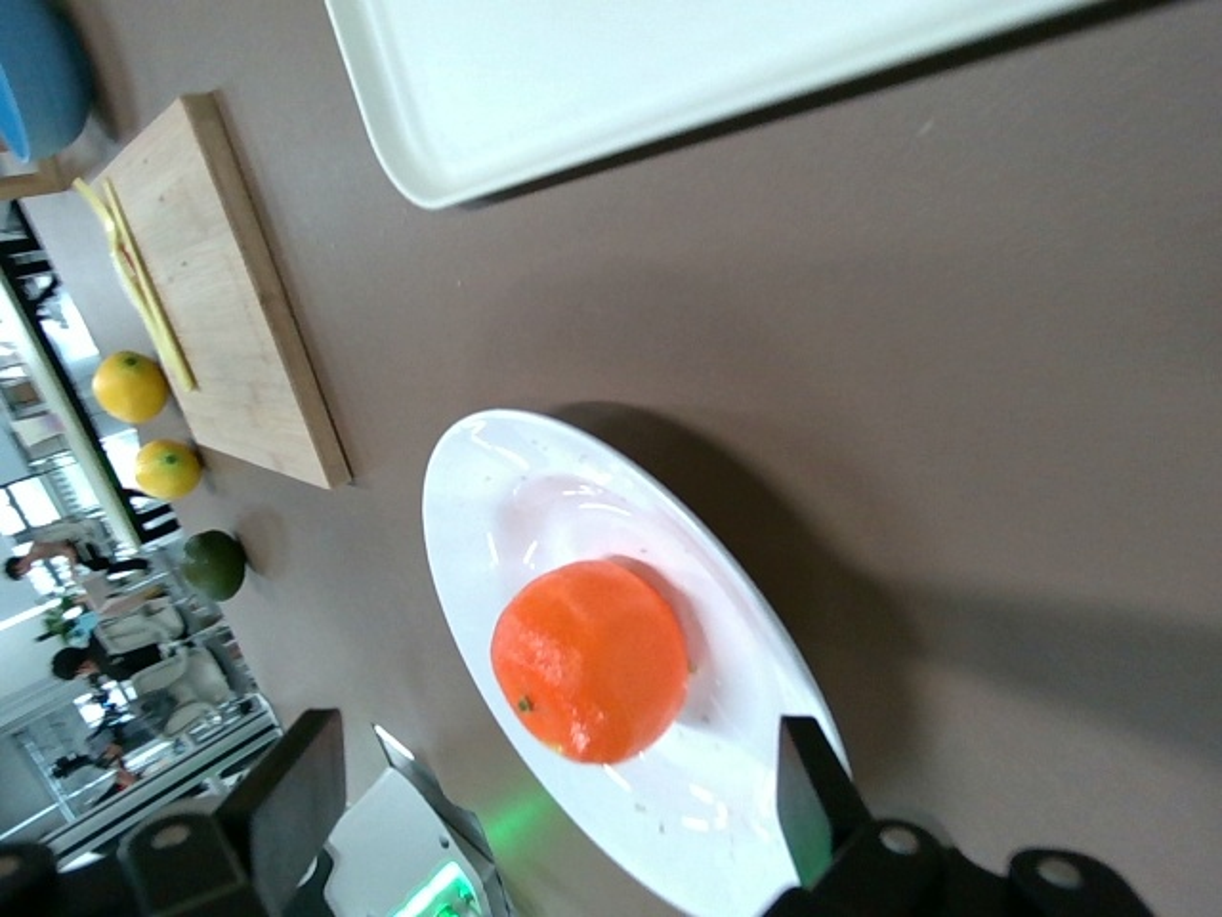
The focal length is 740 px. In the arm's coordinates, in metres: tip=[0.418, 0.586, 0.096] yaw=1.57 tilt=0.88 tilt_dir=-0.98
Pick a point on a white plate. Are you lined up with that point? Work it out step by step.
White plate: at (527, 495)
Going straight down, the gripper lands at: (806, 534)
Gap right in the picture ≈ -0.111 m
Gap up in the picture ≈ -0.030 m (measured in the arm's xy plane; from this camera angle, the point appears above the landing spot)
Picture right, in the arm's axes = (cos(yaw), sin(yaw)) = (cos(1.57), sin(1.57)) = (0.001, 1.000)
Picture up, in the arm's axes = (-sin(yaw), cos(yaw)) = (-1.000, 0.001)
Move = gap right · picture right + gap up · picture up = -0.111 · (0.001, 1.000) + (-0.030) · (-1.000, 0.001) = (0.030, -0.111) m
Goal = tip + move = (0.418, 0.586) + (0.030, -0.111) = (0.448, 0.475) m
Distance to move = √(0.030² + (-0.111)²) = 0.115 m
Lined up (within 0.02 m)? 0.115 ≥ 0.02, so no
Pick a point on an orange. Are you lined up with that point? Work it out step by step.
Orange: at (587, 644)
Going straight down, the gripper lands at: (806, 534)
Gap right in the picture ≈ -0.044 m
Gap up in the picture ≈ -0.040 m
Picture right, in the arm's axes = (cos(yaw), sin(yaw)) = (cos(1.57), sin(1.57)) = (0.001, 1.000)
Picture up, in the arm's axes = (-sin(yaw), cos(yaw)) = (-1.000, 0.001)
Move = gap right · picture right + gap up · picture up = -0.044 · (0.001, 1.000) + (-0.040) · (-1.000, 0.001) = (0.040, -0.044) m
Goal = tip + move = (0.418, 0.586) + (0.040, -0.044) = (0.458, 0.542) m
Distance to move = √(0.040² + (-0.044)²) = 0.059 m
Lined up (within 0.02 m)? 0.059 ≥ 0.02, so no
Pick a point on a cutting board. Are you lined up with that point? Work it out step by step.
Cutting board: at (256, 409)
Going straight down, the gripper lands at: (806, 534)
Gap right in the picture ≈ -0.421 m
Gap up in the picture ≈ -0.107 m (measured in the arm's xy plane; from this camera angle, the point appears above the landing spot)
Picture right, in the arm's axes = (cos(yaw), sin(yaw)) = (cos(1.57), sin(1.57)) = (0.001, 1.000)
Picture up, in the arm's axes = (-sin(yaw), cos(yaw)) = (-1.000, 0.001)
Move = gap right · picture right + gap up · picture up = -0.421 · (0.001, 1.000) + (-0.107) · (-1.000, 0.001) = (0.107, -0.421) m
Goal = tip + move = (0.418, 0.586) + (0.107, -0.421) = (0.525, 0.165) m
Distance to move = √(0.107² + (-0.421)²) = 0.434 m
Lined up (within 0.02 m)? 0.434 ≥ 0.02, so no
